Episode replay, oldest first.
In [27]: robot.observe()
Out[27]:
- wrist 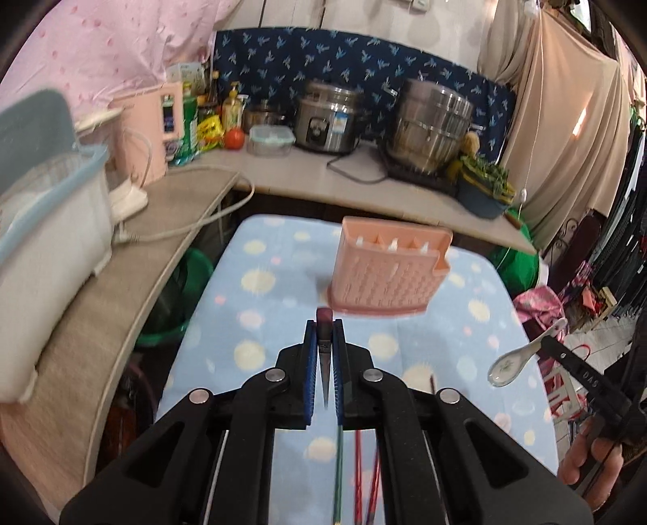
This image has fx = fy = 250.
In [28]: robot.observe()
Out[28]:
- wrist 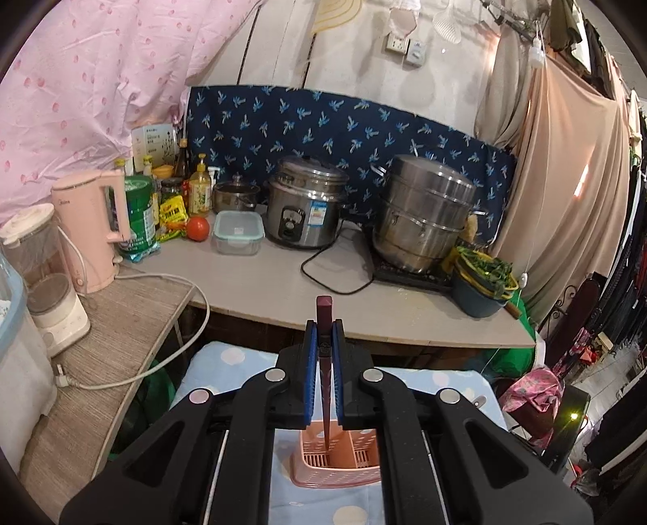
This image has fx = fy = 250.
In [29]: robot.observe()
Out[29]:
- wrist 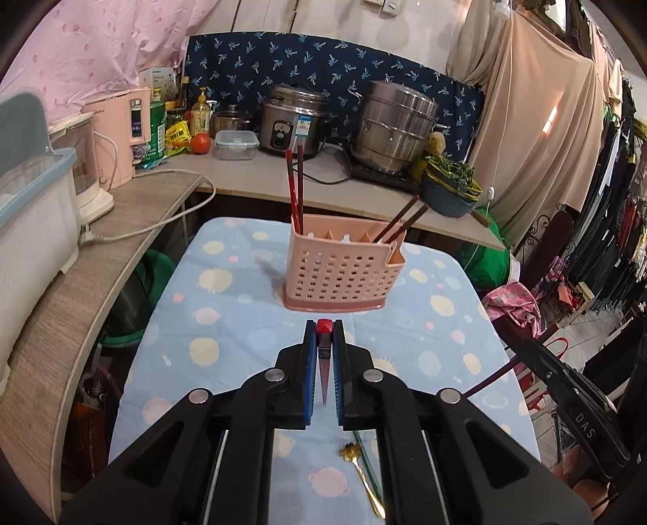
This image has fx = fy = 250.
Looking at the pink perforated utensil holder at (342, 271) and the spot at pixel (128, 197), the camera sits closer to the pink perforated utensil holder at (342, 271).
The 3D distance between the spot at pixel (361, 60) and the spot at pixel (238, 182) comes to 794 mm.
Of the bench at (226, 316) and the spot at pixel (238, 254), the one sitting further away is the spot at pixel (238, 254).
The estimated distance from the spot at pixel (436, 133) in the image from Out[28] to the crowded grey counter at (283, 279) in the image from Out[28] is 812 mm.
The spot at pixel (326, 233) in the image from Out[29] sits 391 mm from the camera.
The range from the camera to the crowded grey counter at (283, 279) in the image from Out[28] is 642 mm.
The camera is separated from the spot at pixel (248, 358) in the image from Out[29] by 321 mm.
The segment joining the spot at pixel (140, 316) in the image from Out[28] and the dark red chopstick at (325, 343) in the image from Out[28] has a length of 443 mm.
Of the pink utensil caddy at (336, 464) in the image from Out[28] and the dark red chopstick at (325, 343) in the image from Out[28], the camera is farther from the pink utensil caddy.
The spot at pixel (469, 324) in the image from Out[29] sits 458 mm from the camera.
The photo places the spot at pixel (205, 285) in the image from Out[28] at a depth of 547 mm.
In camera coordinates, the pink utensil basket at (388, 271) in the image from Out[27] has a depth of 346 mm.
